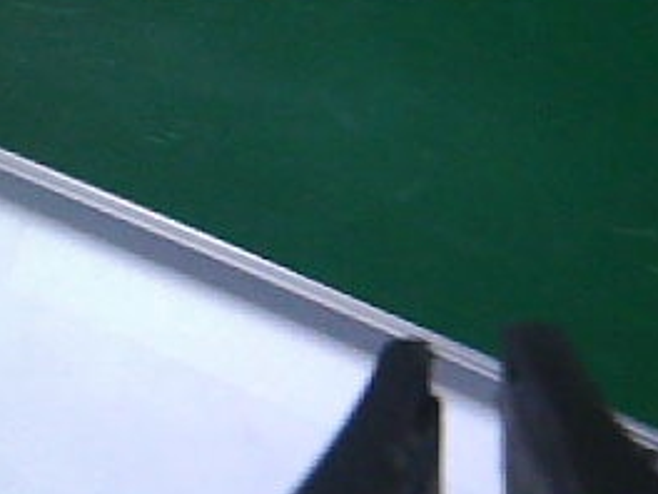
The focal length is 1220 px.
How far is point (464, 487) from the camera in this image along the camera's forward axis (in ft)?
1.149

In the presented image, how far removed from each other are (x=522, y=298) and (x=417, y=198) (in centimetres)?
3.5

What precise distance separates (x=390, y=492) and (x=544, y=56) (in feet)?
0.760

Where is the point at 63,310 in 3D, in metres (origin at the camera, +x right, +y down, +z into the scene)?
(-0.075, 0.017, 0.366)

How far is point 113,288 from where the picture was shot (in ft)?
1.204

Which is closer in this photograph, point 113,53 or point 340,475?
point 340,475

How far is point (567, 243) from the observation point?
29.3 cm

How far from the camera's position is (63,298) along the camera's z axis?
1.204ft

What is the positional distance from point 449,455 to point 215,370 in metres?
0.070

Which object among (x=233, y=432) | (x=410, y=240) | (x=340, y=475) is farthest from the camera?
(x=233, y=432)

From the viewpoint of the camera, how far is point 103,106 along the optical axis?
30.5 cm

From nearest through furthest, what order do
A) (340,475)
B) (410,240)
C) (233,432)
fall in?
(340,475)
(410,240)
(233,432)

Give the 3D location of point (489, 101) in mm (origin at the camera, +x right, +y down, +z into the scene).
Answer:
(40, -36, 302)

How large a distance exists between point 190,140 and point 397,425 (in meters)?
0.215

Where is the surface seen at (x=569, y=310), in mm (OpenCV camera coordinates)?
(57, 15, 290)

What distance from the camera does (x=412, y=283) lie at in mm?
293

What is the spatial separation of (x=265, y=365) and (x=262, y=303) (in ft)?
0.058

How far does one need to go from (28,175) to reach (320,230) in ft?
0.239

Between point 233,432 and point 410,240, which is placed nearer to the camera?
point 410,240

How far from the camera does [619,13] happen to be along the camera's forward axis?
0.306 m

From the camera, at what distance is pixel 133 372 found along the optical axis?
361mm

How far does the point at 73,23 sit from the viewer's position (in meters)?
0.310
